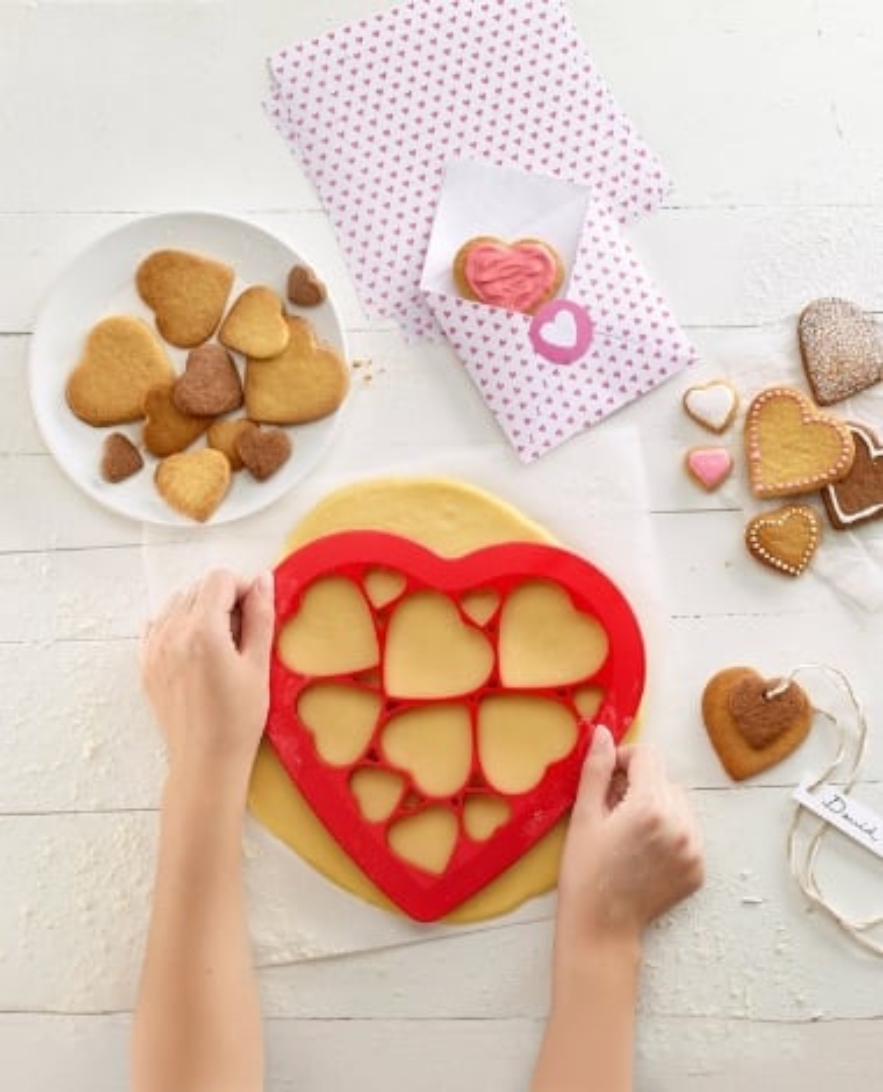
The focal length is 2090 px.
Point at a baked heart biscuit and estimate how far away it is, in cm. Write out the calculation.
Position in the image: (754, 719)
Endpoints: (702, 698), (802, 740)
Apparent span = sqrt((802 - 702)^2 + (740 - 698)^2) = 108 px
Actual span ≈ 7.1 cm
Distance from the camera = focal length * actual span / apparent span = 2090 * 7.1 / 108 = 137.4 cm
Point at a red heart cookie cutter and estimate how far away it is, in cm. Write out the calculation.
Position in the image: (472, 705)
Endpoints: (379, 886), (505, 547)
Apparent span = sqrt((505 - 379)^2 + (886 - 547)^2) = 362 px
Actual span ≈ 23.7 cm
Distance from the camera = focal length * actual span / apparent span = 2090 * 23.7 / 362 = 136.8 cm
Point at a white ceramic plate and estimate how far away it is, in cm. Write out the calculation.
Position in the image: (119, 296)
Endpoints: (135, 519), (182, 212)
Apparent span = sqrt((182 - 135)^2 + (519 - 212)^2) = 311 px
Actual span ≈ 20.8 cm
Distance from the camera = focal length * actual span / apparent span = 2090 * 20.8 / 311 = 139.8 cm
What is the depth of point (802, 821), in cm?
138.1
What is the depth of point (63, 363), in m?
1.395
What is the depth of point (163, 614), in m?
1.386
